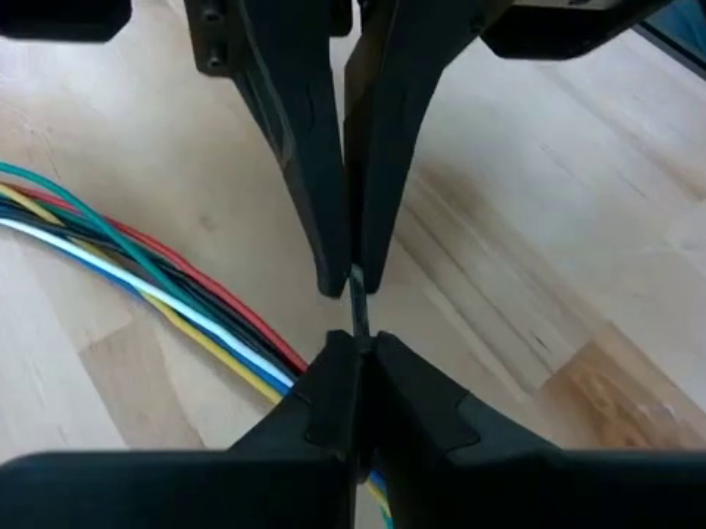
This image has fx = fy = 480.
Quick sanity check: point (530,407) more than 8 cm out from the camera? Yes.
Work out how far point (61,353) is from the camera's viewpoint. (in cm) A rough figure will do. Around 13 cm.
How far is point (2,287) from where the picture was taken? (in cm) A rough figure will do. It's 14 cm away.
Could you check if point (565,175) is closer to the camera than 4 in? No.
